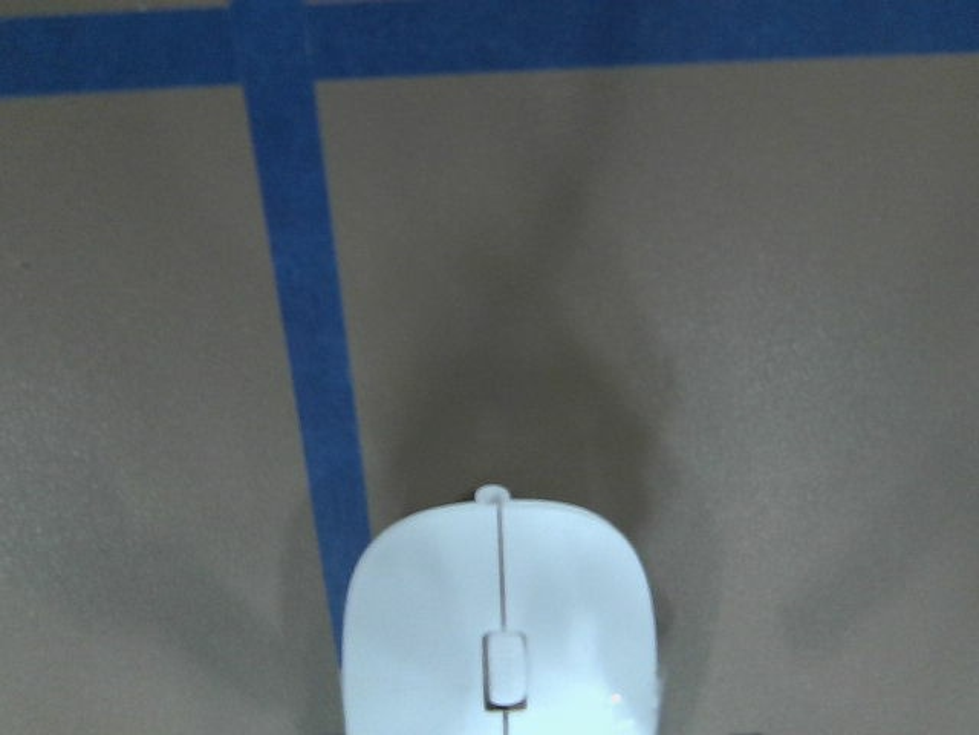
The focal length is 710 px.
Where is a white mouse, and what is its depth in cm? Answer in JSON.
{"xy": [500, 611], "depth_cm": 12.5}
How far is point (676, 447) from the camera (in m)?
0.133
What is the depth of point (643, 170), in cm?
11.2
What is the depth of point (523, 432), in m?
0.129
